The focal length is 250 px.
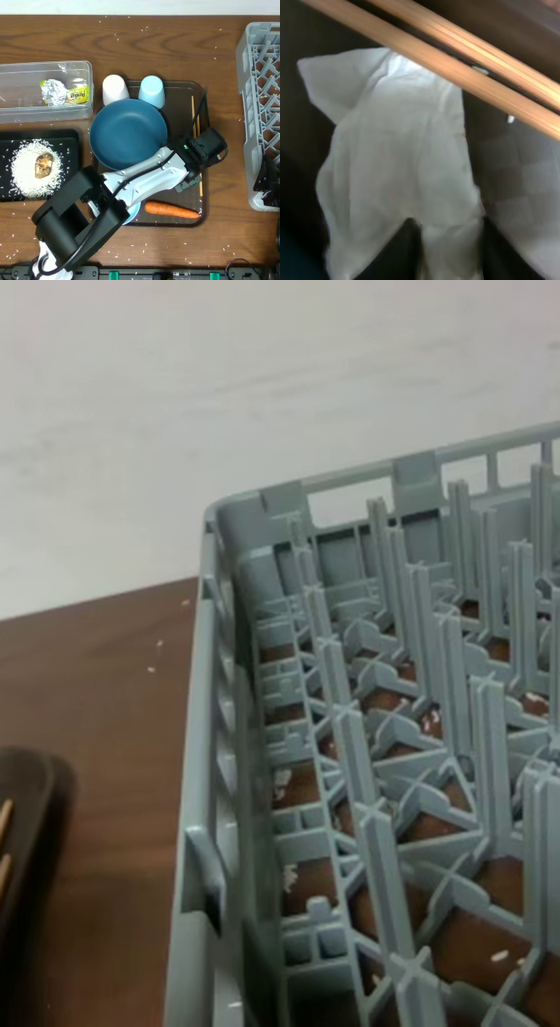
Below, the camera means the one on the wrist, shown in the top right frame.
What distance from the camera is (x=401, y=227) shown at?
0.270 feet

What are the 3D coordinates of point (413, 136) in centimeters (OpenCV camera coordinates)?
(-0.2, -0.1, 8.7)

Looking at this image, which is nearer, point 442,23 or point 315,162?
point 442,23

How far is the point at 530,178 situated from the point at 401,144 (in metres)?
0.048

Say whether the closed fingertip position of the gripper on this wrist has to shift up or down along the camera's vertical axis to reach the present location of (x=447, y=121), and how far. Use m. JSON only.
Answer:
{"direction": "up", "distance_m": 0.040}

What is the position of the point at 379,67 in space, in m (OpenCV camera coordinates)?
(-0.014, -0.025, 0.088)

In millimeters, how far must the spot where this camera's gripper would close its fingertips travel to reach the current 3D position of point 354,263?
36

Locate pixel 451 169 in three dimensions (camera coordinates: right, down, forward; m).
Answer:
(0.011, 0.010, 0.084)

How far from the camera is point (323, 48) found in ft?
0.326

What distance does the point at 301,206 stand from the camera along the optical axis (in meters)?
0.127

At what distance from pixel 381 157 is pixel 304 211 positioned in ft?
0.205

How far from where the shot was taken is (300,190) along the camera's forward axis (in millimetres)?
124

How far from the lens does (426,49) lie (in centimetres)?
8.0

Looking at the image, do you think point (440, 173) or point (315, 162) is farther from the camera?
point (315, 162)

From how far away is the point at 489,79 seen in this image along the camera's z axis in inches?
3.05

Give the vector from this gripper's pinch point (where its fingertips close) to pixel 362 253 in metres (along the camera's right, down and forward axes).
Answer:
(-0.031, 0.008, 0.000)

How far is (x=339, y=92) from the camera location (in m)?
0.094

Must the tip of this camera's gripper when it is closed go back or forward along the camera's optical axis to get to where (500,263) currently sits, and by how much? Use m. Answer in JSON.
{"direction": "back", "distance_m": 0.037}

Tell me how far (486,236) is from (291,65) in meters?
0.097

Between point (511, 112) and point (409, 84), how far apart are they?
1.37 inches

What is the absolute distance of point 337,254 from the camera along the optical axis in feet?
0.328

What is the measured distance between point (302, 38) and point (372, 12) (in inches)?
1.28

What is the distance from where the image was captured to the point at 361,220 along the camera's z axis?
94 mm

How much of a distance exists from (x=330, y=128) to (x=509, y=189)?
0.076m

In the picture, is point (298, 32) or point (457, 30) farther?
point (298, 32)
